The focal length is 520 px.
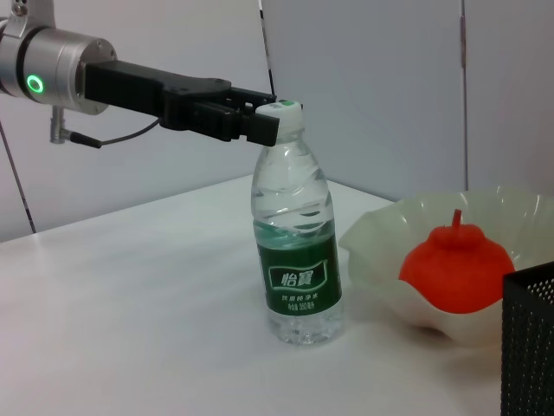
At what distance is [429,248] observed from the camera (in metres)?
0.39

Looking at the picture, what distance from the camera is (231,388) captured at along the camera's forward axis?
1.201ft

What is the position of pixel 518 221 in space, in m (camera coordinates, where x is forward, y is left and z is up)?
(0.477, -0.212, -0.011)

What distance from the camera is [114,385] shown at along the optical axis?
1.275 ft

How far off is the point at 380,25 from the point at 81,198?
0.49 metres

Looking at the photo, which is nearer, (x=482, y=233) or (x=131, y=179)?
(x=482, y=233)

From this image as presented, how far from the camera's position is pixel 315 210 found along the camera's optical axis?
1.213 feet

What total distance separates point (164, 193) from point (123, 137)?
112 mm

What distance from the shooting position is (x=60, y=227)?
0.75 metres

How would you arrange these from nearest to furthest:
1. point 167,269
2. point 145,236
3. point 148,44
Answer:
point 167,269
point 145,236
point 148,44

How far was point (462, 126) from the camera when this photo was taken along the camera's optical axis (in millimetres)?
542

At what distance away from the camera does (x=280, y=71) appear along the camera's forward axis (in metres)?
0.84

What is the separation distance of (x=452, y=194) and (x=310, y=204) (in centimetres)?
19.8

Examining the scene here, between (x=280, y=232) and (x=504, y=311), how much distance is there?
0.17m

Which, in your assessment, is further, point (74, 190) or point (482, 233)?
point (74, 190)

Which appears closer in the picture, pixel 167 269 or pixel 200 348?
pixel 200 348

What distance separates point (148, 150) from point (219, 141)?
0.12 meters

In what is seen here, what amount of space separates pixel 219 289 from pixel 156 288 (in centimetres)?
6.9

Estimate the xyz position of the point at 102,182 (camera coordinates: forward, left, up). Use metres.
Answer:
(0.798, 0.273, 0.041)

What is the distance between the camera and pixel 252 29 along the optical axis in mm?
838

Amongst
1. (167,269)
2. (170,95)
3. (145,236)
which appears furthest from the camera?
(145,236)

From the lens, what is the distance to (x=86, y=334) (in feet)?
1.52

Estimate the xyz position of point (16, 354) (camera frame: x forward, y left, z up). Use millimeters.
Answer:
(447, 224, -123)
